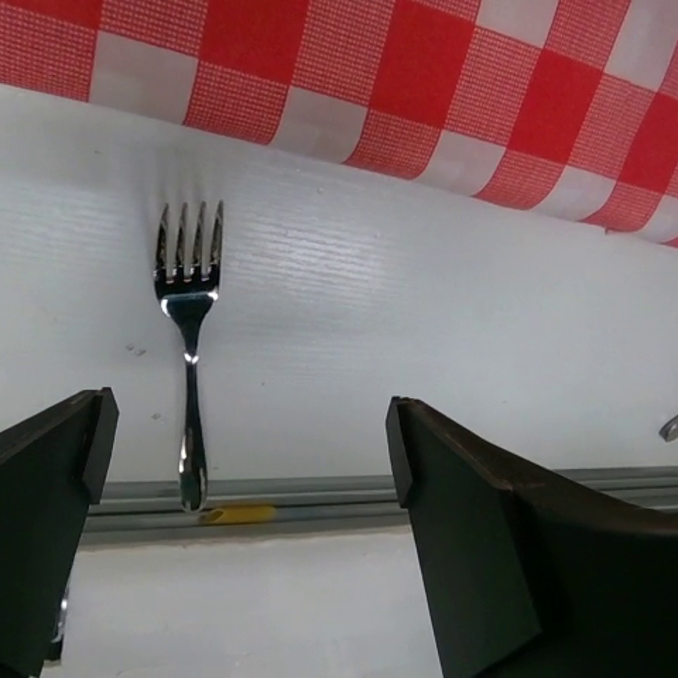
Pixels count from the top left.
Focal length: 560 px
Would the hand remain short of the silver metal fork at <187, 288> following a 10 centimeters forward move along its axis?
no
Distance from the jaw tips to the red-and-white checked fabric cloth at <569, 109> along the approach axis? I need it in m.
0.112 meters
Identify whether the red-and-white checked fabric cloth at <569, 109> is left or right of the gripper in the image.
right
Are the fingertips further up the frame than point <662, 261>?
no
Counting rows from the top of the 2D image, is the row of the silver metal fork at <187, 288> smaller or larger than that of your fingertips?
smaller
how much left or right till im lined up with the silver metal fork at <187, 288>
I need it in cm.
2.8 centimeters left
